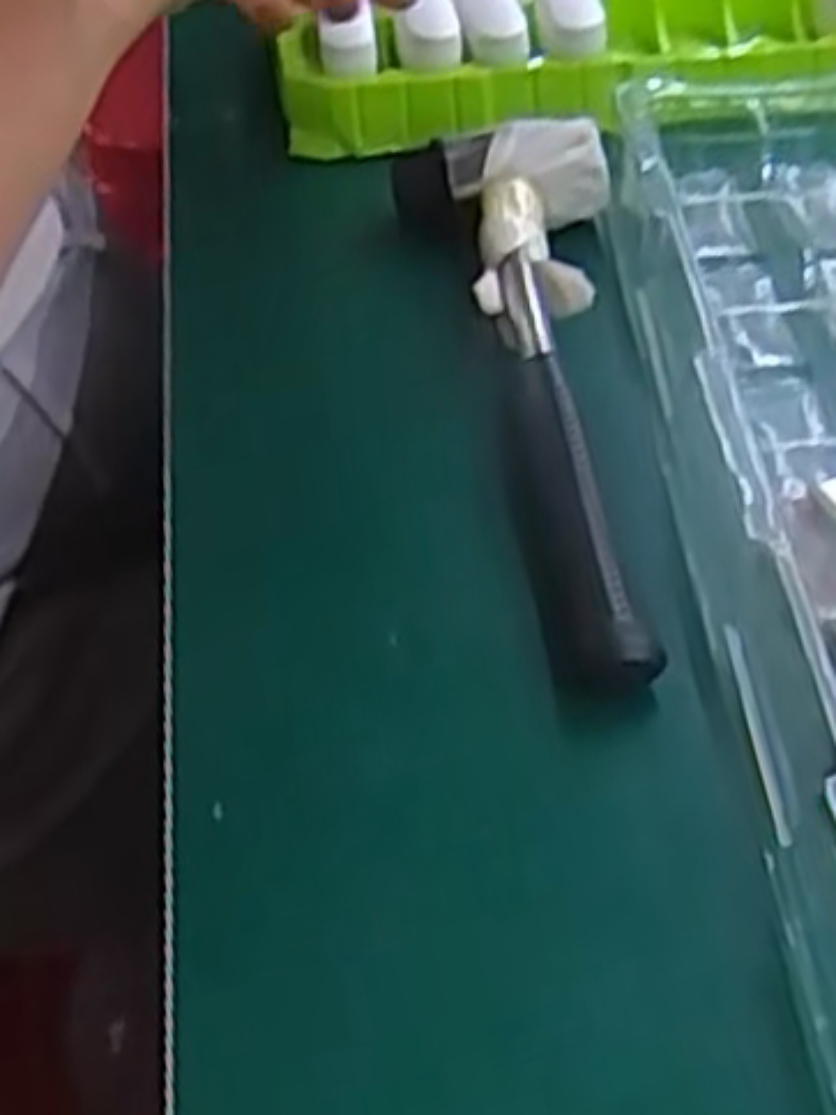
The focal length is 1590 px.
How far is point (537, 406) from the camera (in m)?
0.498
